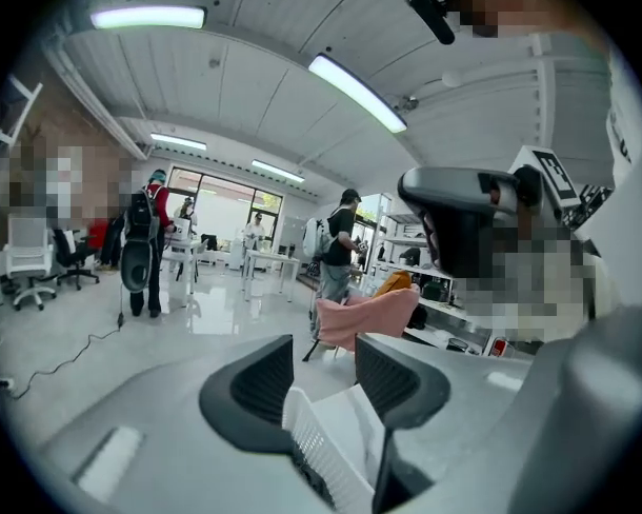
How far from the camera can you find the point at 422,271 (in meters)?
1.905

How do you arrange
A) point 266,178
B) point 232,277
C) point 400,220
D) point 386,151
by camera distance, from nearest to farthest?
1. point 386,151
2. point 400,220
3. point 232,277
4. point 266,178

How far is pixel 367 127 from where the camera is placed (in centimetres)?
188.0

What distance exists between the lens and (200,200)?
381.4 centimetres

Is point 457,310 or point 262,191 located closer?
point 457,310

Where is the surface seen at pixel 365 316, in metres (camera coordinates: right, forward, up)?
(0.297, 0.999, -0.398)

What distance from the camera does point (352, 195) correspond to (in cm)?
162.8

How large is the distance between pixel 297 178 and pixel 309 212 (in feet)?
7.177

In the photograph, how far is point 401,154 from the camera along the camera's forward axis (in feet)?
7.282

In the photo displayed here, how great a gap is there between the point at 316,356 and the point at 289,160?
3369 millimetres

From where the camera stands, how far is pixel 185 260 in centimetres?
148.7

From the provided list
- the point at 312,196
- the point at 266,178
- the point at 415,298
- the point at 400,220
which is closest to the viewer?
the point at 415,298

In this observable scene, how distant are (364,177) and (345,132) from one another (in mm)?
1490

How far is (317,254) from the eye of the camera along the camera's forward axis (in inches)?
62.12

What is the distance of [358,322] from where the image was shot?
102.9 centimetres

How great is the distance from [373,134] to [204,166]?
4.404 m

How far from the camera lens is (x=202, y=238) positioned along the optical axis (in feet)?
12.141

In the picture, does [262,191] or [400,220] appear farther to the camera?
[262,191]

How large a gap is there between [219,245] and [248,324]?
3.597m

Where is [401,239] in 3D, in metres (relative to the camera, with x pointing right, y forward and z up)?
(1.236, 2.273, 0.268)

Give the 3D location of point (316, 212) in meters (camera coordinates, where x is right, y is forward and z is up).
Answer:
(-0.175, 5.669, 1.637)

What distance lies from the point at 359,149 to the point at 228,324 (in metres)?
3.280

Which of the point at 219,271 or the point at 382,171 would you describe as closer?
the point at 382,171
